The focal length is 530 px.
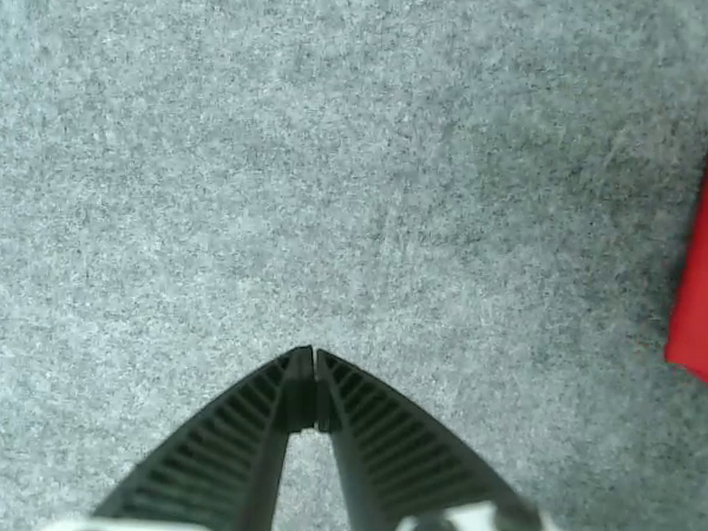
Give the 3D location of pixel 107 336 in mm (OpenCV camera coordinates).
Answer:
(-124, 36, 266)

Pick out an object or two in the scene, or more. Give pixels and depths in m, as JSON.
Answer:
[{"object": "red shirt", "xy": [703, 281], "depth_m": 0.228}]

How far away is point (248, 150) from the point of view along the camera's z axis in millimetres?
252

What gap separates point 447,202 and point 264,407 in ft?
0.534

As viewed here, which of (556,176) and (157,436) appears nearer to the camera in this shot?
(556,176)

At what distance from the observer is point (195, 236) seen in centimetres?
25.8

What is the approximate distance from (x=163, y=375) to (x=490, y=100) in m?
0.205

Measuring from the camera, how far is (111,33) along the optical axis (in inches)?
9.88

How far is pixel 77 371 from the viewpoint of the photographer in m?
0.269

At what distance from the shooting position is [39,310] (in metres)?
0.267

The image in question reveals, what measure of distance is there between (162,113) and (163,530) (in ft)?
0.719

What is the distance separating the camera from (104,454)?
27.2 cm

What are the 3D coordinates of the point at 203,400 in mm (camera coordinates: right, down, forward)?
(-75, 68, 266)

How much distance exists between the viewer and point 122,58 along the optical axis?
0.252 meters

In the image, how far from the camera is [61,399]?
27.1 centimetres

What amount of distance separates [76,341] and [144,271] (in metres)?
0.051

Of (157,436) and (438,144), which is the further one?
(157,436)
